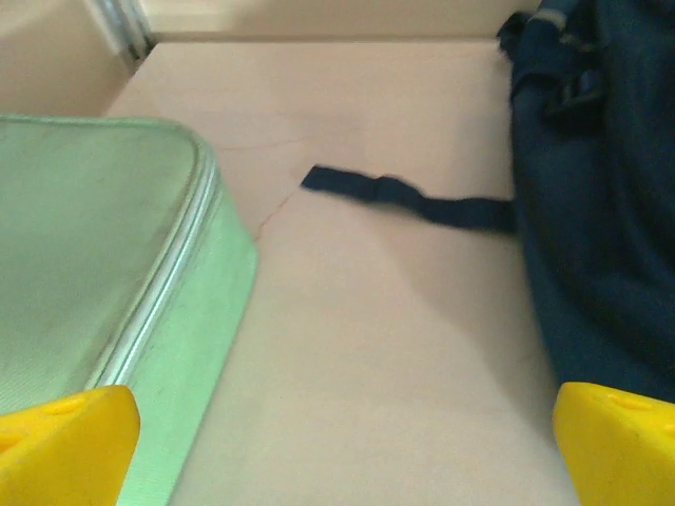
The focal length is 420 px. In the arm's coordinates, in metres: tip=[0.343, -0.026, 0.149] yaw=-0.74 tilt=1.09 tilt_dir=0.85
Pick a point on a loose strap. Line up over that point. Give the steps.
Loose strap: pixel (410, 201)
Where the gripper would land: (358, 489)
Gap right in the picture ≈ 0.043 m
Gap up in the picture ≈ 0.178 m
Picture right, in the arm's axes = (cos(yaw), sin(yaw)) = (cos(-0.74), sin(-0.74)) = (0.738, -0.674)
Picture up, in the arm's axes = (-sin(yaw), cos(yaw)) = (0.674, 0.738)
Move = gap right * picture right + gap up * picture up = 0.043 * (0.738, -0.674) + 0.178 * (0.674, 0.738) = (0.152, 0.102) m
Target = tip + move = (0.343, -0.026) + (0.152, 0.102) = (0.495, 0.076) m
Length of the move = sqrt(0.152^2 + 0.102^2) = 0.183 m
Lined up to begin with (within 0.02 m)? 0.183 >= 0.02, so no
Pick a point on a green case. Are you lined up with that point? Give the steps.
Green case: pixel (105, 295)
Where the gripper would land: (358, 489)
Gap right in the picture ≈ -0.099 m
Gap up in the picture ≈ 0.059 m
Picture right, in the arm's axes = (cos(yaw), sin(yaw)) = (cos(-0.74), sin(-0.74)) = (0.738, -0.674)
Picture up, in the arm's axes = (-sin(yaw), cos(yaw)) = (0.674, 0.738)
Move = gap right * picture right + gap up * picture up = -0.099 * (0.738, -0.674) + 0.059 * (0.674, 0.738) = (-0.033, 0.110) m
Target = tip + move = (0.343, -0.026) + (-0.033, 0.110) = (0.310, 0.084) m
Length of the move = sqrt((-0.033)^2 + 0.110^2) = 0.115 m
Lined up (within 0.02 m)? 0.115 >= 0.02, so no
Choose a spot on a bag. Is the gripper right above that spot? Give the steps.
Bag: pixel (601, 212)
Where the gripper would land: (358, 489)
Gap right in the picture ≈ 0.123 m
Gap up in the picture ≈ 0.106 m
Picture right, in the arm's axes = (cos(yaw), sin(yaw)) = (cos(-0.74), sin(-0.74)) = (0.738, -0.674)
Picture up, in the arm's axes = (-sin(yaw), cos(yaw)) = (0.674, 0.738)
Move = gap right * picture right + gap up * picture up = 0.123 * (0.738, -0.674) + 0.106 * (0.674, 0.738) = (0.162, -0.005) m
Target = tip + move = (0.343, -0.026) + (0.162, -0.005) = (0.505, -0.031) m
Length of the move = sqrt(0.162^2 + (-0.005)^2) = 0.162 m
Lined up (within 0.02 m)? 0.162 >= 0.02, so no
